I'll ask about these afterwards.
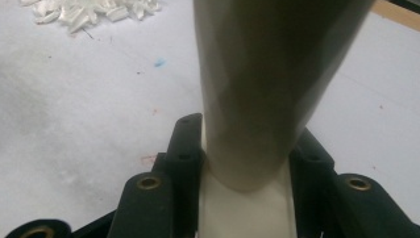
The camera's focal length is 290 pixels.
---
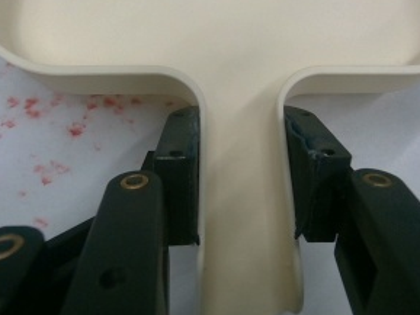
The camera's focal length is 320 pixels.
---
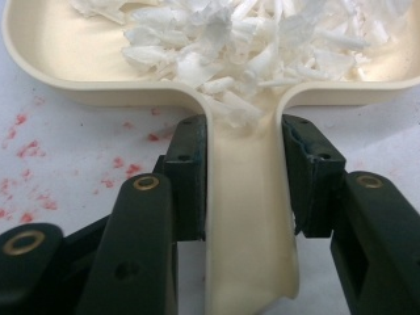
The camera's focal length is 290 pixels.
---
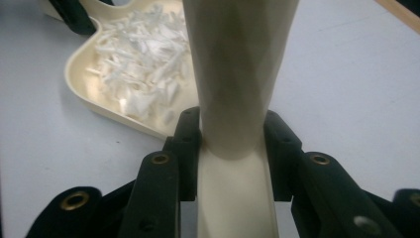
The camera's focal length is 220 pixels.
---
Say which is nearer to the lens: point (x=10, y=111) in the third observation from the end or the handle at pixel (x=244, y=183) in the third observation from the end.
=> The handle at pixel (x=244, y=183) in the third observation from the end.
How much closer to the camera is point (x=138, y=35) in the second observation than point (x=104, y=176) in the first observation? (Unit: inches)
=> 3.2 in.
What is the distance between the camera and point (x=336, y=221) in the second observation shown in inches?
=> 2.8 in.
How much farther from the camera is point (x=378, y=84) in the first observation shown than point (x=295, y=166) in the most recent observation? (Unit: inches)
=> 8.1 in.
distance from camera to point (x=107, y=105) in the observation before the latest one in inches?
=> 4.5 in.
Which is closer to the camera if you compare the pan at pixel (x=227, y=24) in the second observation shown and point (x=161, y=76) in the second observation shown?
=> Point (x=161, y=76) in the second observation shown.
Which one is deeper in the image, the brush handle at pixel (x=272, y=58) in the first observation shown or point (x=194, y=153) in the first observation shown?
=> Point (x=194, y=153) in the first observation shown.
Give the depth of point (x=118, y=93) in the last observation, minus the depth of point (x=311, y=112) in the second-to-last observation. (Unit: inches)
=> 2.2 in.
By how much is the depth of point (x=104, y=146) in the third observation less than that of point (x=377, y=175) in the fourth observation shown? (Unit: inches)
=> 2.5 in.
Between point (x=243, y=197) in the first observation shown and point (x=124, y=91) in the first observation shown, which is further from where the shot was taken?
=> Point (x=124, y=91) in the first observation shown.
